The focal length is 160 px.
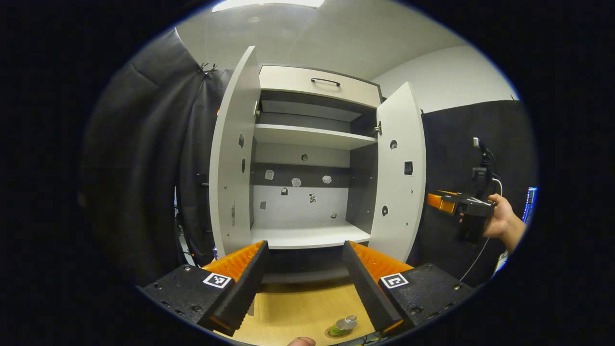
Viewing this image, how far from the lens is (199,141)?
2.191ft

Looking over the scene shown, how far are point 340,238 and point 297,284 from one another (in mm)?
408

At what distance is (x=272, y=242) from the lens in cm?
48.7

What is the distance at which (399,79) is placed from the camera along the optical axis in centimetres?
134.1

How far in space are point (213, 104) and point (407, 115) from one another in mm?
928

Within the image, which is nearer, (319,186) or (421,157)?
(421,157)

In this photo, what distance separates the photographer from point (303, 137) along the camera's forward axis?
59.4 centimetres

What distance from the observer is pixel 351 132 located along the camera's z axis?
78.4cm

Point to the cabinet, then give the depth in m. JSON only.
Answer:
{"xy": [308, 158], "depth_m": 0.759}

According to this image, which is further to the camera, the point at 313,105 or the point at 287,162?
the point at 287,162

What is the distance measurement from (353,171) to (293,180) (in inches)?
12.13

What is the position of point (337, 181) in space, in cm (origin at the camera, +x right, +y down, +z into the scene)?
(15.8, 5.0, 79.6)

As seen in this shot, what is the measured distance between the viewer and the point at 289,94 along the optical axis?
496 mm

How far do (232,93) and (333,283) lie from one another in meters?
0.934

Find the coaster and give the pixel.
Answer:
(327, 332)

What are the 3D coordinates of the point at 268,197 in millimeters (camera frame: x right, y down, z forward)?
(-186, 130, 702)

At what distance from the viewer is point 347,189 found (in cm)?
81.2

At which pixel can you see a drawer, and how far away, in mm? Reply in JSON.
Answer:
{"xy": [321, 86], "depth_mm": 489}

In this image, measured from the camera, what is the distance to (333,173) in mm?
791

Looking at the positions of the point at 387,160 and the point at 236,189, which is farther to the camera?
the point at 387,160
